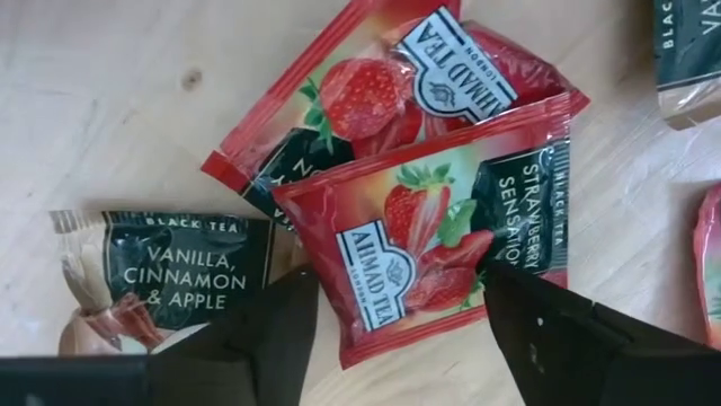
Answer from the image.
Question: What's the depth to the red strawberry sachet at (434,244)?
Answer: 9.4 centimeters.

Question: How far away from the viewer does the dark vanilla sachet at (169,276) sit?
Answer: 9.0 centimeters.

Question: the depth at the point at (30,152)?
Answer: 8.5 centimeters.

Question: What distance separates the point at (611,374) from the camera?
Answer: 5.7 centimeters.

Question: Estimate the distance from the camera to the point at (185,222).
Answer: 9.0 centimeters.

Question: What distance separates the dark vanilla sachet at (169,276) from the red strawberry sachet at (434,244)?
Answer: 6.7 centimeters.

